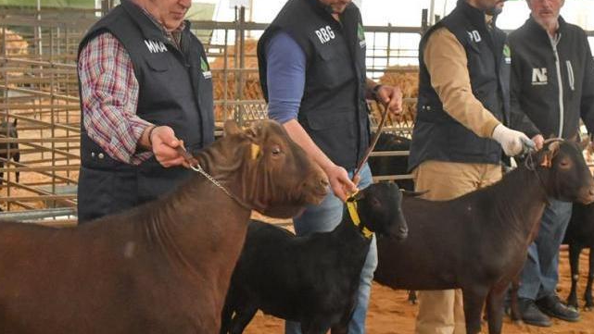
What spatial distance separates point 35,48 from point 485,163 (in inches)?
366

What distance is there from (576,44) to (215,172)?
11.7ft

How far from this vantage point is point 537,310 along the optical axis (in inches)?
250

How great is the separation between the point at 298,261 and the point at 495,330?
1446 millimetres

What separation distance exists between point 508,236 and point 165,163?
8.23 ft

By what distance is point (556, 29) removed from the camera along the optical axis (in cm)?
597

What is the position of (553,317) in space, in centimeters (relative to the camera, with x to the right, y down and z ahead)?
(174, 102, 642)

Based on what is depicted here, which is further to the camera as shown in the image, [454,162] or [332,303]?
[454,162]

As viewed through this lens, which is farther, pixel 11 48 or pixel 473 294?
pixel 11 48

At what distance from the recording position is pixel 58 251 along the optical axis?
3.28 metres

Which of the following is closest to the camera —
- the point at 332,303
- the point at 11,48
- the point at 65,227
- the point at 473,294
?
the point at 65,227

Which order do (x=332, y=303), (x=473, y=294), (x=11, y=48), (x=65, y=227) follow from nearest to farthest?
1. (x=65, y=227)
2. (x=332, y=303)
3. (x=473, y=294)
4. (x=11, y=48)

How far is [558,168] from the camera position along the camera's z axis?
5.19m

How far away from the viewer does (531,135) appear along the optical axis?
553cm

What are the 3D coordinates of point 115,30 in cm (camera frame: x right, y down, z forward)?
(-67, -50, 343)

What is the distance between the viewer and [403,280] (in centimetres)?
513

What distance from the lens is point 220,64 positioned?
1600 centimetres

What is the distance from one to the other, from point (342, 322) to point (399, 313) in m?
2.33

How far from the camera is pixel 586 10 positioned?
1626 centimetres

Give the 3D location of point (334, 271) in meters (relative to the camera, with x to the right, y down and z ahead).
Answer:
(0.16, 0.46, 4.14)

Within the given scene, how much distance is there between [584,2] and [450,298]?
12002 millimetres

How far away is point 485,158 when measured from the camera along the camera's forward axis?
5.28 metres
